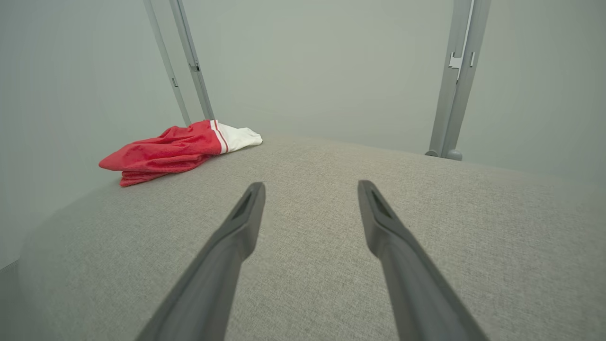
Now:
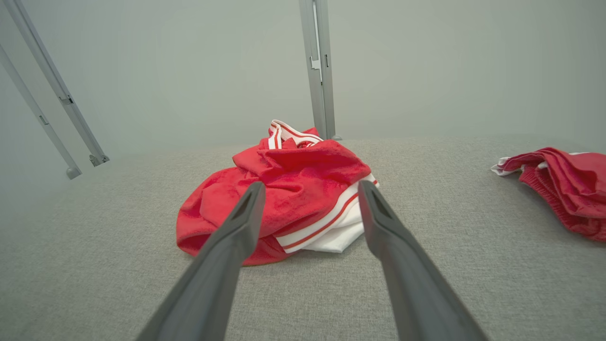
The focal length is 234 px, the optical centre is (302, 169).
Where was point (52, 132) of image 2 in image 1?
[179, 94]
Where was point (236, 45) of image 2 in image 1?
[365, 31]
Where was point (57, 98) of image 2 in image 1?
[187, 64]
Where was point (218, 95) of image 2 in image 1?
[330, 83]
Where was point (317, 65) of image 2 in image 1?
[457, 63]
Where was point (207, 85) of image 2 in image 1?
[322, 71]
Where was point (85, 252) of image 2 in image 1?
[201, 231]
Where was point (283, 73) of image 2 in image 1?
[411, 68]
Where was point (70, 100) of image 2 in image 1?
[197, 68]
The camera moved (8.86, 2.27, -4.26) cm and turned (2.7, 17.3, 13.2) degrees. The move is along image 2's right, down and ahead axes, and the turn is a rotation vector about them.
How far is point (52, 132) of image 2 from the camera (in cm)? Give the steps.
Match in image 1: (179, 94)
Lens distortion: too large to triangulate
Depth by eye ≈ 84.8 cm
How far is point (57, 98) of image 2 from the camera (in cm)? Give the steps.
Match in image 1: (187, 64)
Lens distortion: too large to triangulate
Depth by eye ≈ 86.3 cm
